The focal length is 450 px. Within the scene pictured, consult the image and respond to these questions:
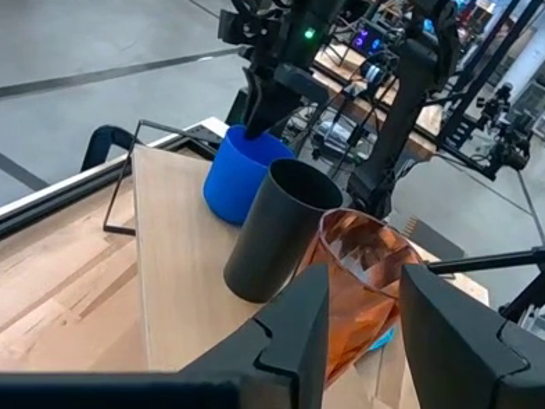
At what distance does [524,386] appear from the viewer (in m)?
0.051

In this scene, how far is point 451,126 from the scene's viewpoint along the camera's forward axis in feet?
6.344

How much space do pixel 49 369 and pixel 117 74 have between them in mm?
2985

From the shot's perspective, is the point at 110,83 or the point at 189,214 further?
the point at 110,83

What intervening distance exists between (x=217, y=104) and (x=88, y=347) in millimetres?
3109

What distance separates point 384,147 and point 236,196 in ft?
1.248

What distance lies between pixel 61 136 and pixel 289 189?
7.240 ft

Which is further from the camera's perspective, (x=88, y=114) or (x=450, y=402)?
(x=88, y=114)

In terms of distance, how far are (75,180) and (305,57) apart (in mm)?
402

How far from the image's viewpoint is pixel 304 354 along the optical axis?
6.5 cm

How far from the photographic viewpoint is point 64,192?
67.0 cm

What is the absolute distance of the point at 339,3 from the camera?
0.456 m

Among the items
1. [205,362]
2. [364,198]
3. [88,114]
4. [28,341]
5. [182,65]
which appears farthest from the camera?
[182,65]

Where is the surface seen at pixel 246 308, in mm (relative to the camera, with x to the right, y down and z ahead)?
(-24, 100, 439)

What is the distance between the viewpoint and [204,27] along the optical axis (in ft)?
15.779

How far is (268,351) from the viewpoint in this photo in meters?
0.065

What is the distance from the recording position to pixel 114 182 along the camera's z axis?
0.747 meters

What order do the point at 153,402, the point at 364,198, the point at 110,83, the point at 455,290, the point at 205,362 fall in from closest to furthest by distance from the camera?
the point at 153,402 → the point at 205,362 → the point at 455,290 → the point at 364,198 → the point at 110,83

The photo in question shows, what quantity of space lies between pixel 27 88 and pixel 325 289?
2863mm

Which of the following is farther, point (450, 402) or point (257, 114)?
point (257, 114)

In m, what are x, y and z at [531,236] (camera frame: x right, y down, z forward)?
(2.524, 0.311, 4.079)

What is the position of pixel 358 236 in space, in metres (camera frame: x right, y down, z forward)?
(0.067, 0.025, 0.343)

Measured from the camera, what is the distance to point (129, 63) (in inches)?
132.80
